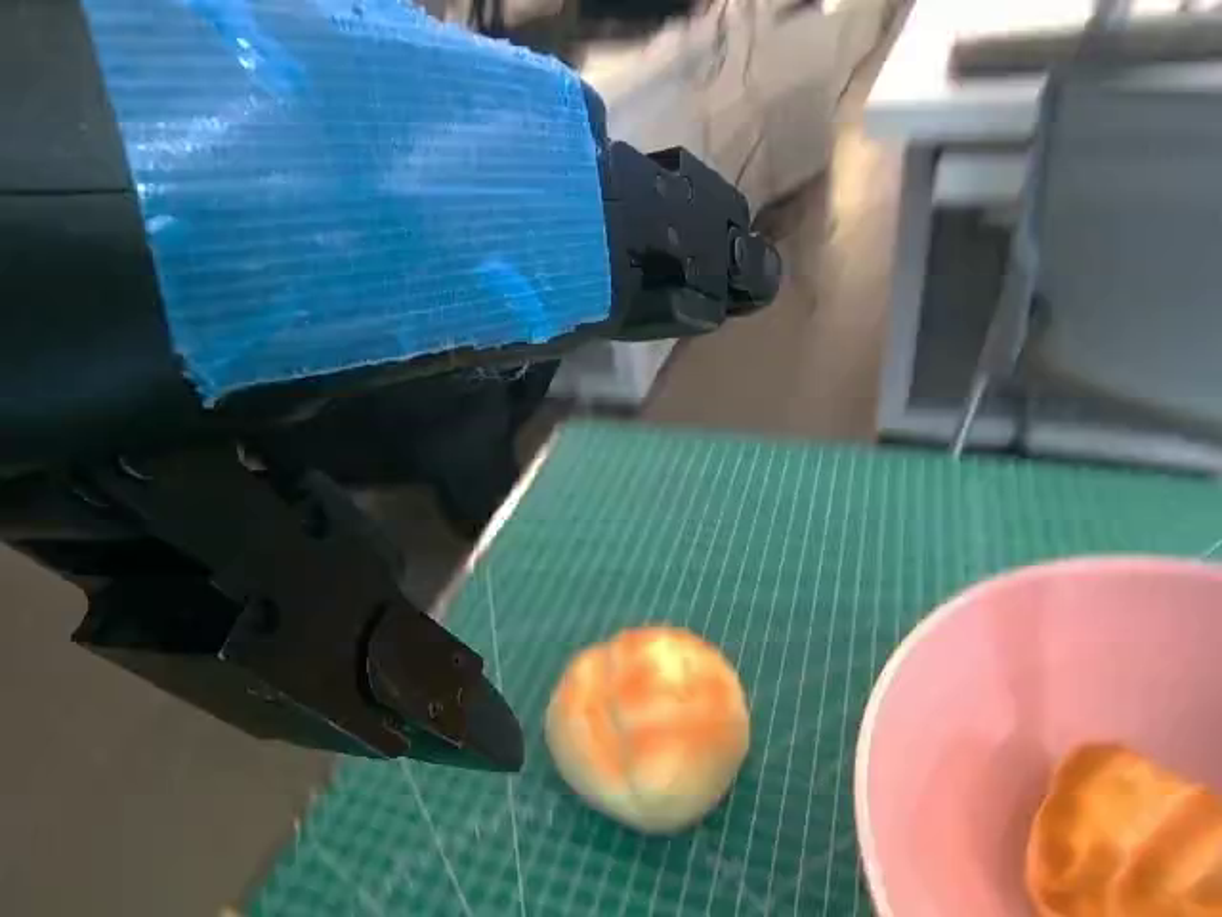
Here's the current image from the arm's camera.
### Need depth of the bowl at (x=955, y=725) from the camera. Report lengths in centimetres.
approx. 24.1 centimetres

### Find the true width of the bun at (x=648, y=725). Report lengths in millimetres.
approx. 75 millimetres

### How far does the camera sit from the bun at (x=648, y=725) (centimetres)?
approx. 27.0 centimetres

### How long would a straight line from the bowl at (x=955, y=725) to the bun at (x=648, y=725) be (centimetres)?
approx. 10.3 centimetres

